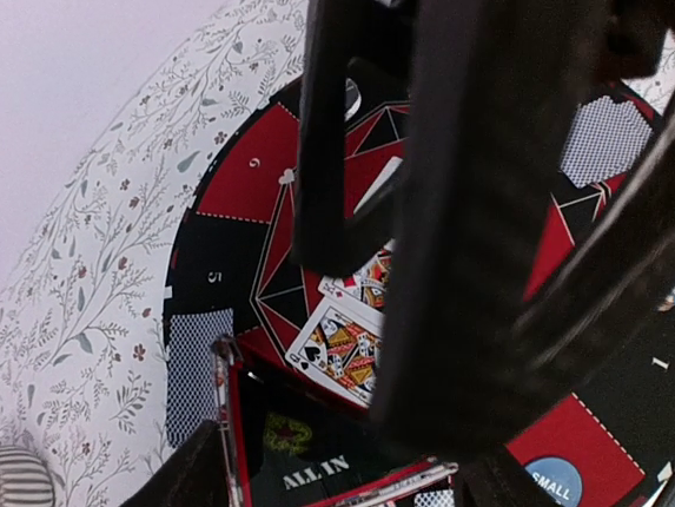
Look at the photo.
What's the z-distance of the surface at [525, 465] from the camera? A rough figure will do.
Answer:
Around 21 cm.
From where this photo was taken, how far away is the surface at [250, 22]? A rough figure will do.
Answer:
48 cm from the camera.
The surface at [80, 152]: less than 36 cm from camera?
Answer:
nope
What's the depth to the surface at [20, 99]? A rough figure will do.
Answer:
The depth is 38 cm.
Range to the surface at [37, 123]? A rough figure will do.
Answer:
Depth: 42 cm.
